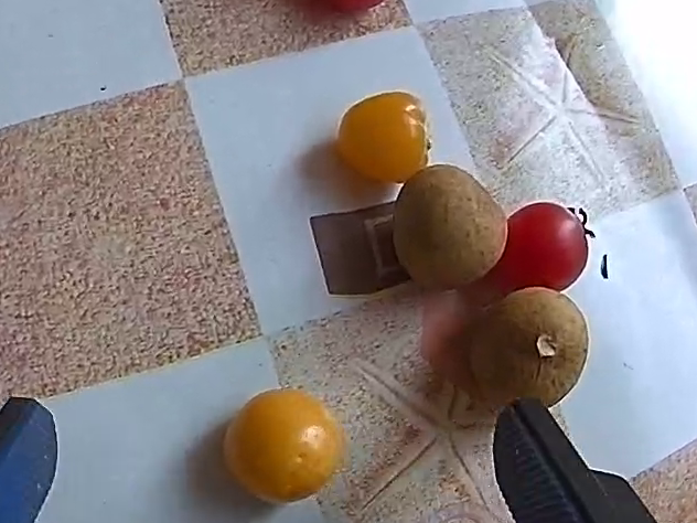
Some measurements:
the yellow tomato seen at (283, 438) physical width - 0.9 inches.
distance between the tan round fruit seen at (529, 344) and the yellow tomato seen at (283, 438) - 2.1 inches.
